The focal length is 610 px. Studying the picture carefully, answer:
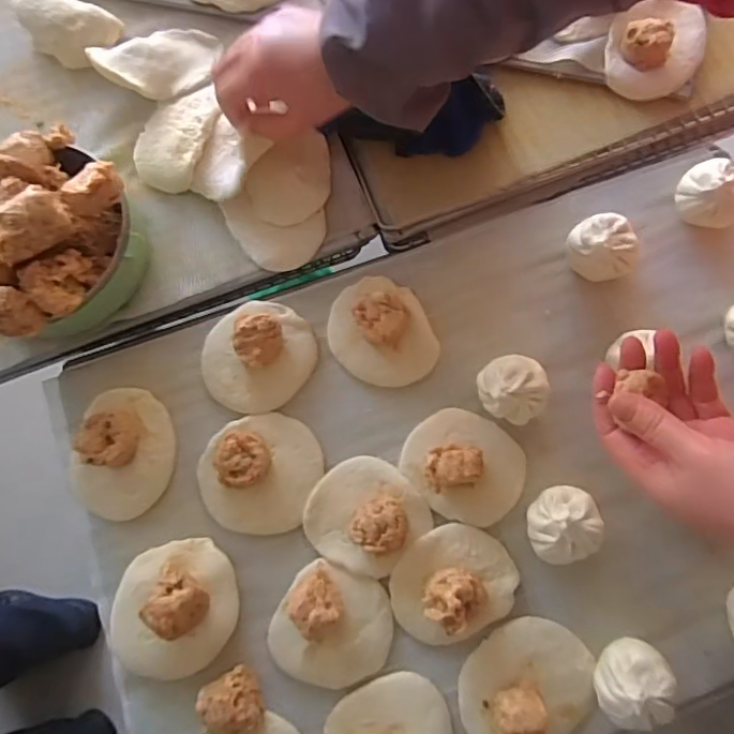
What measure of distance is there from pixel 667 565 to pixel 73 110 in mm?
633

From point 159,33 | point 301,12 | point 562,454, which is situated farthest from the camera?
point 159,33

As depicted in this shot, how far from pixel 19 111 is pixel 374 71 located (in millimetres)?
350

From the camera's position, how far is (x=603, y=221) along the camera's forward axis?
0.467 m

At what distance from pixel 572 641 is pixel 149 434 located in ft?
1.158

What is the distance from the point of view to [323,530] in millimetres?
484

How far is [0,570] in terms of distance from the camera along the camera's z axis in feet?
4.955

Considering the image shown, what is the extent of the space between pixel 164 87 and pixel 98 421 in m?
0.286

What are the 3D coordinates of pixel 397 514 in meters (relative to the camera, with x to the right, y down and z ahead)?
(0.024, 0.106, 0.461)

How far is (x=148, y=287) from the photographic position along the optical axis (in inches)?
20.36

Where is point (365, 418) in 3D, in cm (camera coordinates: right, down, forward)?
(0.1, 4.0, 50.1)

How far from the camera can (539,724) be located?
0.422 metres

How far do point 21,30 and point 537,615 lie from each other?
66.7 cm

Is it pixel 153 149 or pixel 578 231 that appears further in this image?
pixel 153 149

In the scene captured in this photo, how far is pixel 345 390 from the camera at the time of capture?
504mm

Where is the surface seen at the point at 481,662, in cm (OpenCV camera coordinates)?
(8.6, 21.5, 46.8)

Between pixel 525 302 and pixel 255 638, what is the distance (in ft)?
1.088

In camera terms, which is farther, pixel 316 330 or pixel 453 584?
pixel 316 330

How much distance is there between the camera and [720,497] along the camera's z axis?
1.015 ft

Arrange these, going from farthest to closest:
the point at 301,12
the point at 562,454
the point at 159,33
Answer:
the point at 159,33, the point at 562,454, the point at 301,12

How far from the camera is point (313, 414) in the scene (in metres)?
0.503

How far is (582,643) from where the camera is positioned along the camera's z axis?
0.460 m
